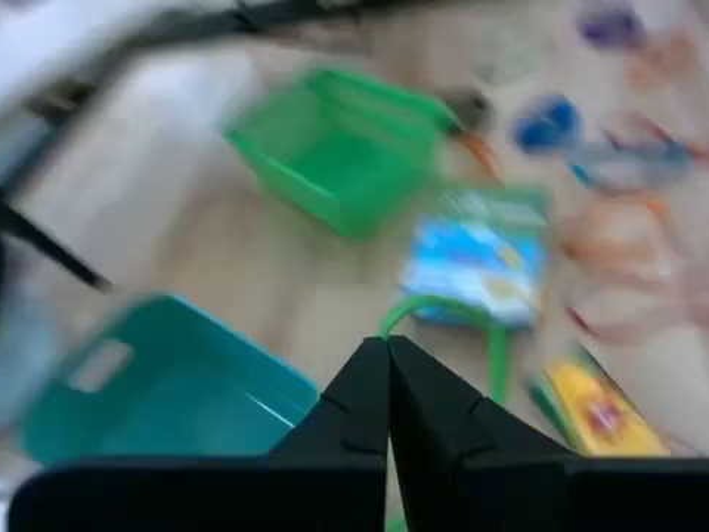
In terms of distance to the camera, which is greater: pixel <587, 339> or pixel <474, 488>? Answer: pixel <587, 339>
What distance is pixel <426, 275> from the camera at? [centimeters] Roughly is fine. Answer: 28
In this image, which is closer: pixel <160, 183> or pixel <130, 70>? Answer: pixel <160, 183>
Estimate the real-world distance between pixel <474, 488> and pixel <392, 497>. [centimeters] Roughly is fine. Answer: 19
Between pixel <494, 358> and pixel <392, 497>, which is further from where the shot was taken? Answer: pixel <494, 358>
